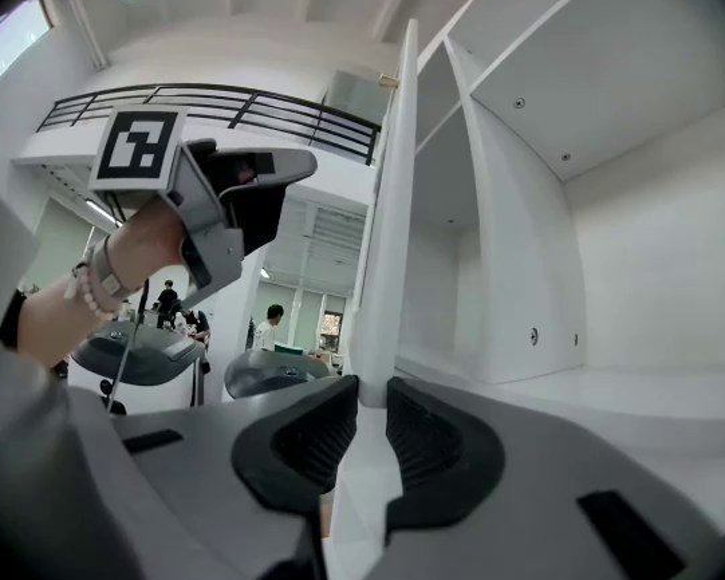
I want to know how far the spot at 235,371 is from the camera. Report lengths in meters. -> 0.698 m from the camera.
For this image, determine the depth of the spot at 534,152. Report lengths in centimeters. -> 19.9 cm from the camera.
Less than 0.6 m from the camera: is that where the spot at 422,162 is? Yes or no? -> Yes
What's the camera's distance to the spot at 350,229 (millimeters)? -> 2389 mm, roughly.
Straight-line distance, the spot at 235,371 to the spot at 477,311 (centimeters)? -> It's about 84.8 cm.
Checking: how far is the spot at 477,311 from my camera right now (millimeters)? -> Around 403 mm.
